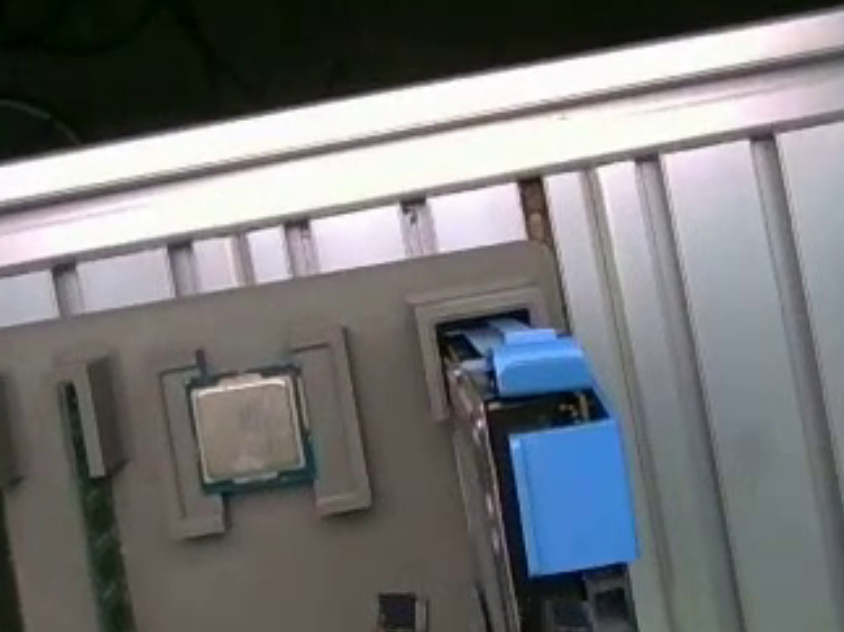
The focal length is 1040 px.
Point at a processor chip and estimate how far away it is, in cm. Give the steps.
Position in the image: (249, 419)
Edges: (240, 373), (258, 484)
Apparent size = √((258 − 240)² + (484 − 373)²) = 112 px
True size ≈ 3.6 cm
Distance from the camera = focal length × true size ÷ apparent size = 1040 × 3.6 ÷ 112 = 33.4 cm
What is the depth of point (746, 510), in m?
0.347
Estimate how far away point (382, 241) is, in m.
0.346
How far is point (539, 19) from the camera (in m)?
1.179
